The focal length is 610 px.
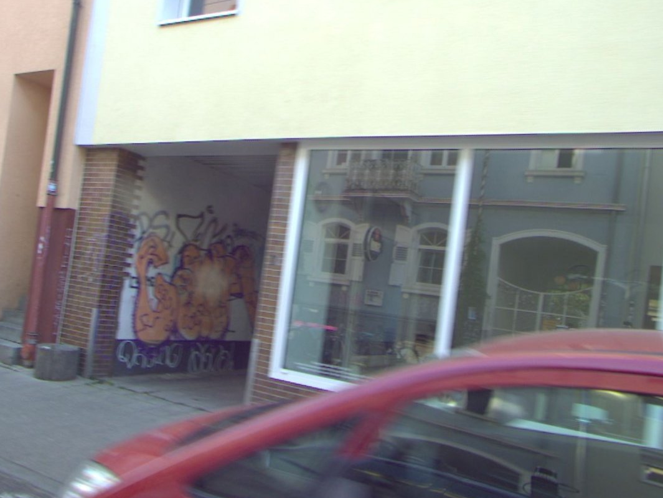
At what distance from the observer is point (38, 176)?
8829mm

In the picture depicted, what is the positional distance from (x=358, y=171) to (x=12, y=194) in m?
4.97

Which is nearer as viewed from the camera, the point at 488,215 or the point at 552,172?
the point at 552,172

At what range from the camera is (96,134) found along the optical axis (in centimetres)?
751

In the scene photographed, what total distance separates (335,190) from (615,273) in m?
5.51

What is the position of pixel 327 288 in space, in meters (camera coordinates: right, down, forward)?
(-0.06, 0.43, 6.92)

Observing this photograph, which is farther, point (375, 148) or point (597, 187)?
point (597, 187)

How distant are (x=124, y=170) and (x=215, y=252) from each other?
7.16 ft

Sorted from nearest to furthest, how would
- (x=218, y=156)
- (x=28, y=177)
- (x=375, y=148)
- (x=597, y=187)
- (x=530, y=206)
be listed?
(x=375, y=148)
(x=218, y=156)
(x=597, y=187)
(x=28, y=177)
(x=530, y=206)

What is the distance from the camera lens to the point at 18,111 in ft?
27.9

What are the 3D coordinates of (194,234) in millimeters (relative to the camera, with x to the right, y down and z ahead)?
(-2022, -205, 8896)

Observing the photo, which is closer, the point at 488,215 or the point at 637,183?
the point at 637,183

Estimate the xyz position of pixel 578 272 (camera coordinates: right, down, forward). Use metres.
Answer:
(3.96, 0.38, 10.29)

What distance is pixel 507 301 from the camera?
10.7 m

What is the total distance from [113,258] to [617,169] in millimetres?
5914

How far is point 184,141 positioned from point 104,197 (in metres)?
1.47

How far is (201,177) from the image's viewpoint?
352 inches

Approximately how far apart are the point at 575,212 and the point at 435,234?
6.85 ft

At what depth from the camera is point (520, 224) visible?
423 inches

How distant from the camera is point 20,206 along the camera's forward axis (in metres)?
8.61

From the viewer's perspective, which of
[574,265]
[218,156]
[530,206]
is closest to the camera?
[218,156]

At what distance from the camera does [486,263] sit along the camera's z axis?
10954 mm

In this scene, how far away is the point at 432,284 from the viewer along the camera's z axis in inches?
407
